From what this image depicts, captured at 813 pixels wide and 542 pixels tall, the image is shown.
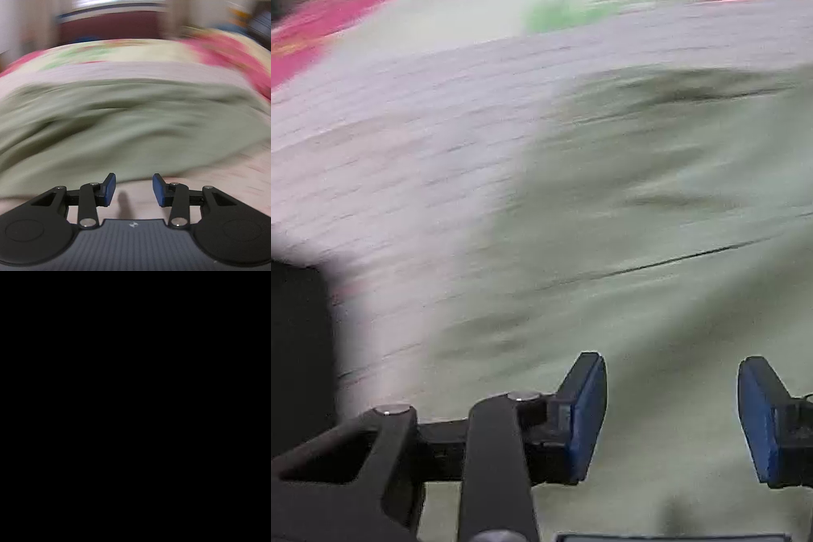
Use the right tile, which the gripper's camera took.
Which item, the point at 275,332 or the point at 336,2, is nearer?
the point at 275,332

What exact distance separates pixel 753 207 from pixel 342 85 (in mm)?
497

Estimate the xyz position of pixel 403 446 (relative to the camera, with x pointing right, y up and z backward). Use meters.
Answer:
(-0.023, -0.027, -0.091)

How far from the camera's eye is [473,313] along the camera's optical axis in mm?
309

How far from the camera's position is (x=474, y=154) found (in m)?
0.439

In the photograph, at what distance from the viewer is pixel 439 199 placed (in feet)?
1.317

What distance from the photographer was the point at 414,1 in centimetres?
97.2

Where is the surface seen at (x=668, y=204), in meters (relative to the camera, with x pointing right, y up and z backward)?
(0.069, 0.036, -0.321)

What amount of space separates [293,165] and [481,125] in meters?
0.183

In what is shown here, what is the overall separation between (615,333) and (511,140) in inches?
9.66

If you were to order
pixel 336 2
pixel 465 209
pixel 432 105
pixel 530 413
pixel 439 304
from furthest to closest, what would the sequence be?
pixel 336 2 → pixel 432 105 → pixel 465 209 → pixel 439 304 → pixel 530 413

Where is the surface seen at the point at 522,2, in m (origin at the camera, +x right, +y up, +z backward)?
(-0.038, 0.366, -0.772)

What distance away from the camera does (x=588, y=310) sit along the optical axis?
0.866 ft

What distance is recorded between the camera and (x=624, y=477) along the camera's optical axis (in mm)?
187

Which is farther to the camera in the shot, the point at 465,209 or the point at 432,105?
the point at 432,105

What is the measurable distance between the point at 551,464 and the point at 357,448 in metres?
0.032

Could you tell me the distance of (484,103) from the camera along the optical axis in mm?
519

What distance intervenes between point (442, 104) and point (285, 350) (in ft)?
1.013

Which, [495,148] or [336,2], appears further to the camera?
[336,2]

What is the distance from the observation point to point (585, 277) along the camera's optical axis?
288mm

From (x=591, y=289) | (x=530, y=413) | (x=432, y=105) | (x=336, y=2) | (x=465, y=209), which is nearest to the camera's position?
(x=530, y=413)

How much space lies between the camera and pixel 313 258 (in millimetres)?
341

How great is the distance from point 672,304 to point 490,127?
11.15 inches
